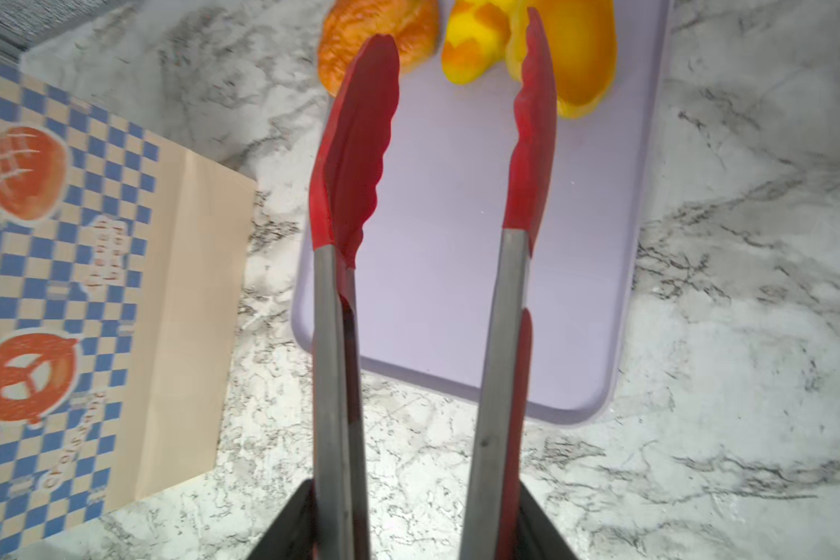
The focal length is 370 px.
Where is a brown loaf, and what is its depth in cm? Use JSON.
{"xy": [26, 159], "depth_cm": 22.6}
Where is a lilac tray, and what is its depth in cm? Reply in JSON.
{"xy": [434, 227], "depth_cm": 31.4}
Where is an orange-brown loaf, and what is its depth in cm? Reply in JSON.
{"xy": [386, 0], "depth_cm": 29.5}
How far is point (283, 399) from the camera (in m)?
0.356
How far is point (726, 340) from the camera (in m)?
0.238
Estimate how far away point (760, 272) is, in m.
0.235
